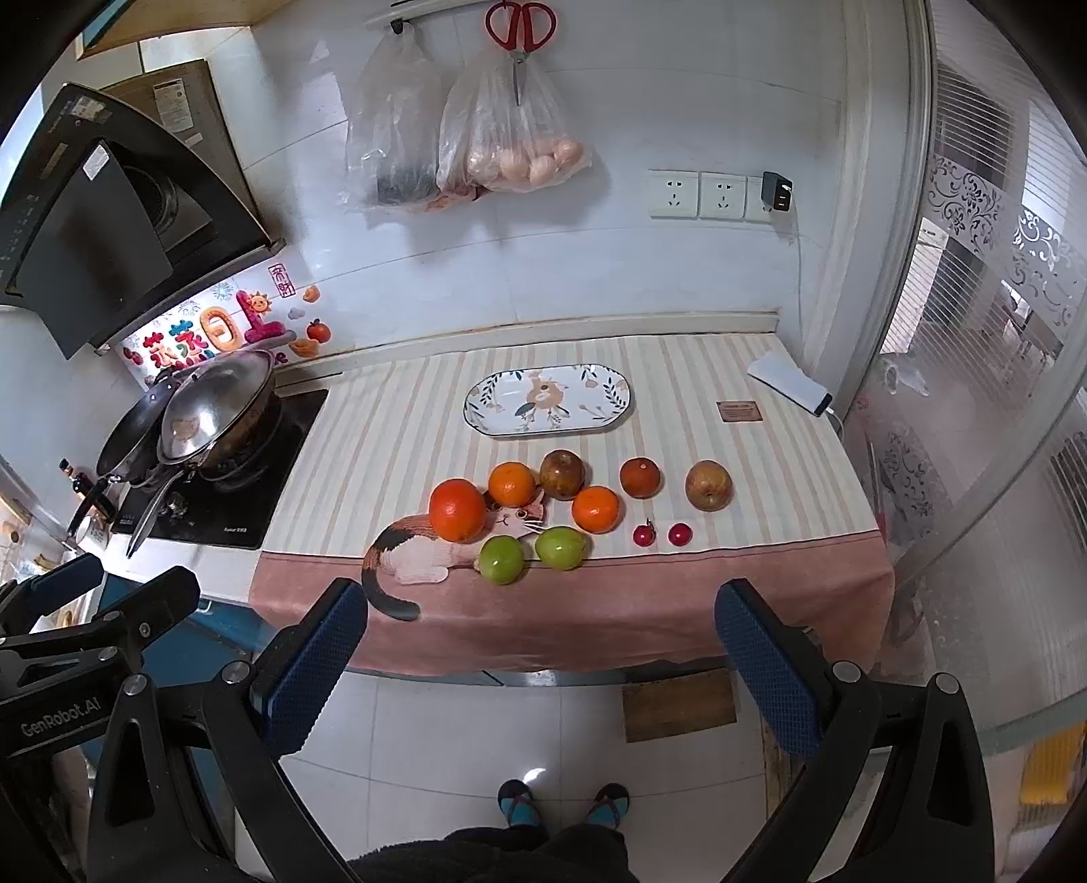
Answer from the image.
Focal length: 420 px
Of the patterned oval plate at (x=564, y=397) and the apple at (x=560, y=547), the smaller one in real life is the apple.
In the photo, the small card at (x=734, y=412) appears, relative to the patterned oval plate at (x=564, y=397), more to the right.
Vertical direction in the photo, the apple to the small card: up.
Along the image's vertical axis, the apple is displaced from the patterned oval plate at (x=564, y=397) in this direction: down.
